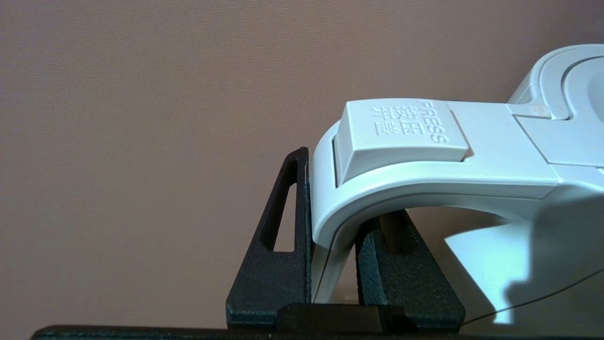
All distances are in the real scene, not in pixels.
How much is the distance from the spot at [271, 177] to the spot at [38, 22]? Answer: Approx. 24.3 centimeters
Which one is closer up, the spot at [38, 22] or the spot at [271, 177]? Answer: The spot at [38, 22]
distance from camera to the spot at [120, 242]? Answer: Approx. 33.8 centimeters
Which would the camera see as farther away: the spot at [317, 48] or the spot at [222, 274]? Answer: The spot at [222, 274]
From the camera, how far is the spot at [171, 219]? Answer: Approx. 34.3 centimeters
